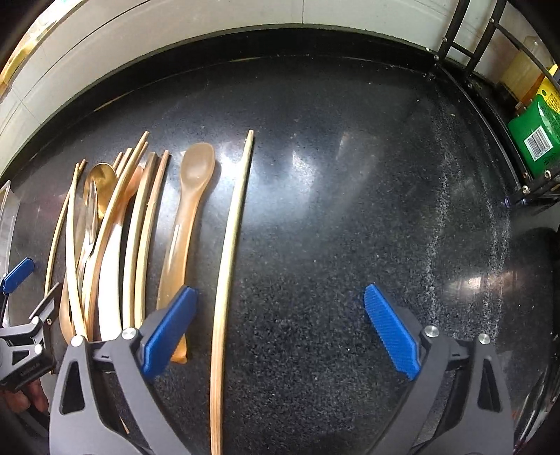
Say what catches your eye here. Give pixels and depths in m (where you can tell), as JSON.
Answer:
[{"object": "brown spoon", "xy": [186, 223], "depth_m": 0.121}, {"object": "wire rack", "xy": [480, 49]}, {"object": "lone chopstick", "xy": [231, 244], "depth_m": 0.120}]

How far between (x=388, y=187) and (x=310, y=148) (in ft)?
0.201

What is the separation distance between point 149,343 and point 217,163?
0.119 m

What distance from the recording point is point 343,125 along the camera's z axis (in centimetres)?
15.2

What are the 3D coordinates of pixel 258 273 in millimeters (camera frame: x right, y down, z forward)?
(-13, 24, 118)

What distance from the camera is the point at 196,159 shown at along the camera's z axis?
0.132 m

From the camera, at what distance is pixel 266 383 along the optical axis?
0.322 ft

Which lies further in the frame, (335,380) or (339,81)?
(339,81)

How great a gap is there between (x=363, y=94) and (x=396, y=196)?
0.375ft

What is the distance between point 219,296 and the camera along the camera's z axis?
11.0 cm

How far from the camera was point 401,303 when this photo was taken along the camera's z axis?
111 millimetres

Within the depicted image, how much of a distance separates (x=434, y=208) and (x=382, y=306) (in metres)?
0.095

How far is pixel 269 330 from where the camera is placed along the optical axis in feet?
0.355

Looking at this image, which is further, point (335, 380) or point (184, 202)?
point (184, 202)

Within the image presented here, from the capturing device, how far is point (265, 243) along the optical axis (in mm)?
123

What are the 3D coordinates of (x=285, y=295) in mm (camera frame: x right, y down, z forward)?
(2, 36, 114)

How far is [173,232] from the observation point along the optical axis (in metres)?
0.120

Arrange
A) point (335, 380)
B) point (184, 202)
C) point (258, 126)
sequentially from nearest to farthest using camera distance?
point (335, 380), point (184, 202), point (258, 126)
